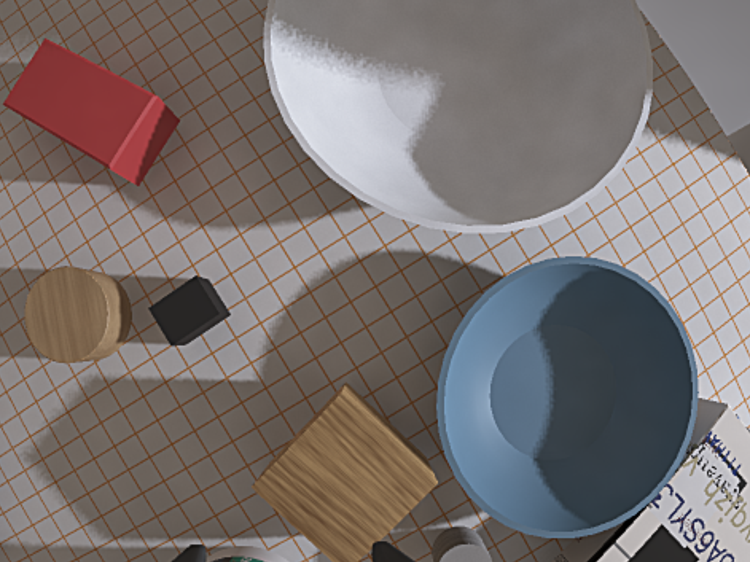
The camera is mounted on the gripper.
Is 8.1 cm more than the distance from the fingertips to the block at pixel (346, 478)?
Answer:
No
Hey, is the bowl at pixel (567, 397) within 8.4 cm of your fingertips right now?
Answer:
No
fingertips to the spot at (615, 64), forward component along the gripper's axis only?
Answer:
14.5 cm
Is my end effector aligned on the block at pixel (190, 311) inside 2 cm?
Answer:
No
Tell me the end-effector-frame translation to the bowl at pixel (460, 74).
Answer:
Right: 9.0 cm, then up: 12.2 cm, then forward: 18.3 cm
